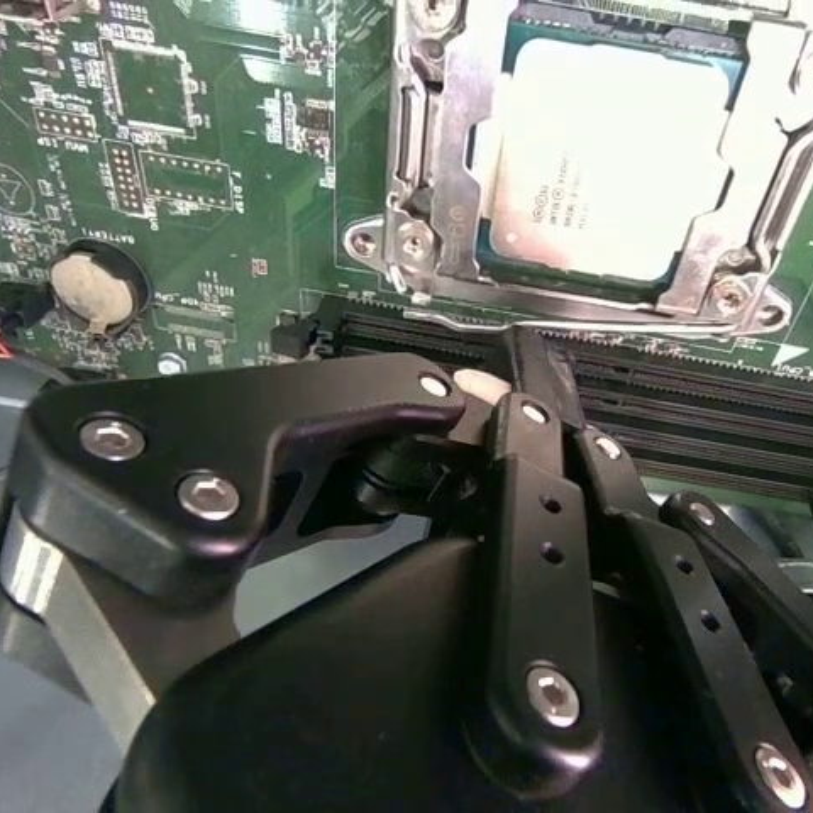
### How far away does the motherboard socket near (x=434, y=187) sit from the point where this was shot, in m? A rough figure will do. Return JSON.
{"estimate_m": 0.14}

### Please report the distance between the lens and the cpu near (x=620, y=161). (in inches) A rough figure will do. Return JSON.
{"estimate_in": 5}

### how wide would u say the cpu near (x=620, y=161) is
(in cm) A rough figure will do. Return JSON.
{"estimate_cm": 4}

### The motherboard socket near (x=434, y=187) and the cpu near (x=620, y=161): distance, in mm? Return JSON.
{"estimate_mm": 38}

